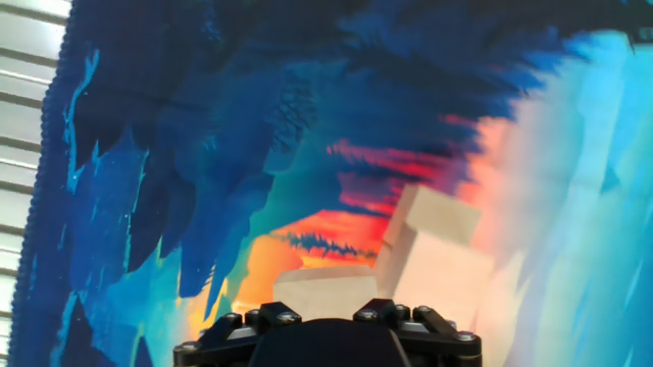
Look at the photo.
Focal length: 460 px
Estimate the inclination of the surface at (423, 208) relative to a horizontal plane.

approximately 1 degree

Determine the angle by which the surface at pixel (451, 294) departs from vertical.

approximately 87 degrees

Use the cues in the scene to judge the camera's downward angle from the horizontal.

approximately 87 degrees

